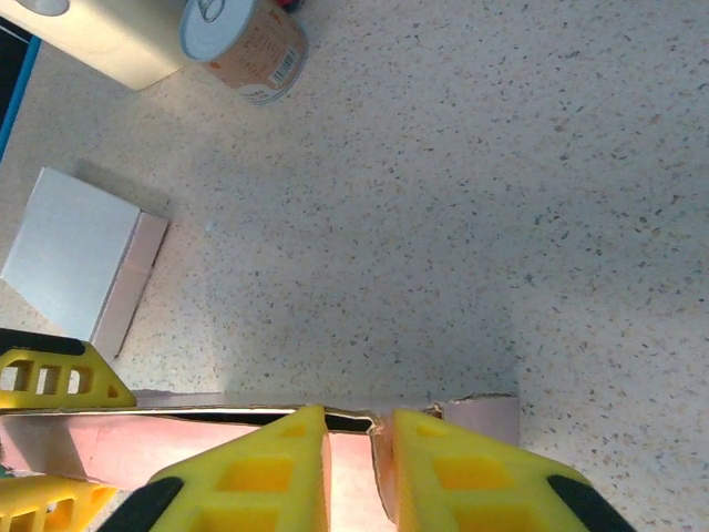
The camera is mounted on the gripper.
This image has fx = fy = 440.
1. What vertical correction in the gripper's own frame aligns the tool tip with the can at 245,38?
Move 8.5 centimeters up.
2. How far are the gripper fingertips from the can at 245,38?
About 29.2 centimeters straight-line.
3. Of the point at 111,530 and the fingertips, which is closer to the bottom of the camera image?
The point at 111,530 is nearer the bottom of the camera image than the fingertips.
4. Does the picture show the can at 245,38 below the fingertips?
No.
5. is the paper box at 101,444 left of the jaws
yes
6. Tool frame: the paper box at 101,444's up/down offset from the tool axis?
The paper box at 101,444 is 4.9 centimeters down.
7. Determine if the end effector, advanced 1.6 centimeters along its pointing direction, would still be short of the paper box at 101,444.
yes
